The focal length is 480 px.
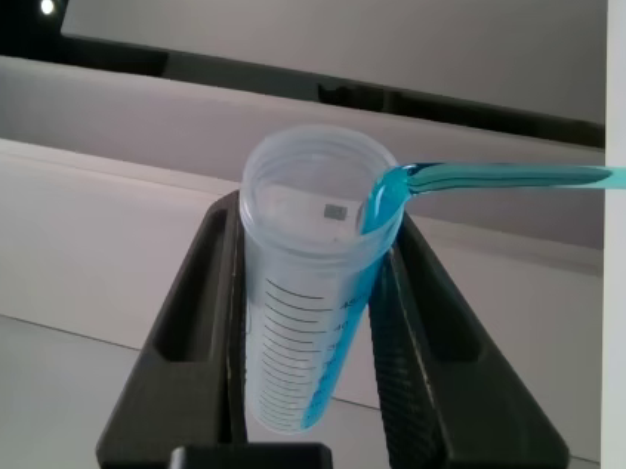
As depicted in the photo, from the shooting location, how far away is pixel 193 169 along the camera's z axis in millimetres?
1082

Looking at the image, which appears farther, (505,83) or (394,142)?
(505,83)

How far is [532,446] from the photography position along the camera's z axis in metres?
0.070

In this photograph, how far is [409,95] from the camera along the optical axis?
1411mm

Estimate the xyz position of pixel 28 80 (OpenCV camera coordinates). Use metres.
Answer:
(-0.649, -0.352, 1.015)

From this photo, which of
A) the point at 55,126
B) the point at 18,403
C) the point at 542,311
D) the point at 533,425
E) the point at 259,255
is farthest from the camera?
the point at 55,126

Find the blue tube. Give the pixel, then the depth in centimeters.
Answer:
(302,281), 10.2 centimeters

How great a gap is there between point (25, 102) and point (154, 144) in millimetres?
326

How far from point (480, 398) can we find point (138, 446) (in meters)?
0.051

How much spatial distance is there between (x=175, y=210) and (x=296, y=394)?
0.714 meters

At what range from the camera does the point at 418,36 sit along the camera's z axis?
141.4cm

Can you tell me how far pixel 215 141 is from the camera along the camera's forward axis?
1.043 meters

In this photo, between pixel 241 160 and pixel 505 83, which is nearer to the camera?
pixel 241 160

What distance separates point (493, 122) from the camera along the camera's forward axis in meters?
1.458

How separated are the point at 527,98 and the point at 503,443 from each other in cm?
150.1

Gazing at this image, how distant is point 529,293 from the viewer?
2.670 ft

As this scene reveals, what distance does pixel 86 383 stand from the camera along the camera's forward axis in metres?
1.002

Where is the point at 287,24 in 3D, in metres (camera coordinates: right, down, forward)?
(-0.078, -0.621, 1.404)
